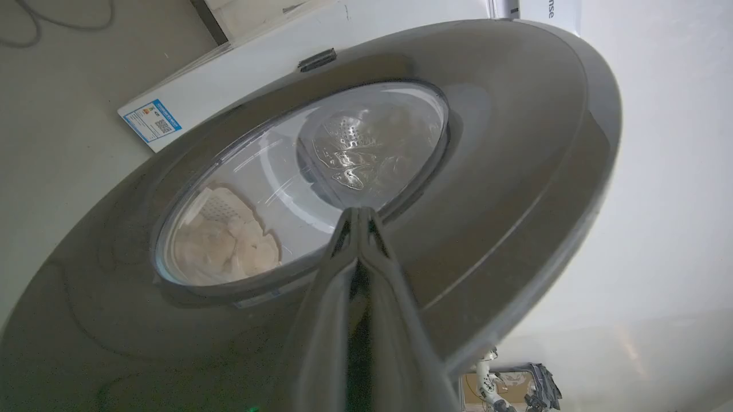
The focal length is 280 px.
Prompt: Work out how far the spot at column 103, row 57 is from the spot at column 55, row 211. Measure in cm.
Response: Roughly 33.4cm

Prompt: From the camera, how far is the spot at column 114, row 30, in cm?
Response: Roughly 57.3cm

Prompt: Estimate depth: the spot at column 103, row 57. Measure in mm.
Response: Roughly 548mm

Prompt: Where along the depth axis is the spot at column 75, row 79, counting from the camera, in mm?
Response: Roughly 495mm

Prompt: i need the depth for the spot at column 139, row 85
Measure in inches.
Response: Roughly 24.1in

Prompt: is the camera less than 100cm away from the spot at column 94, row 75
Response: Yes

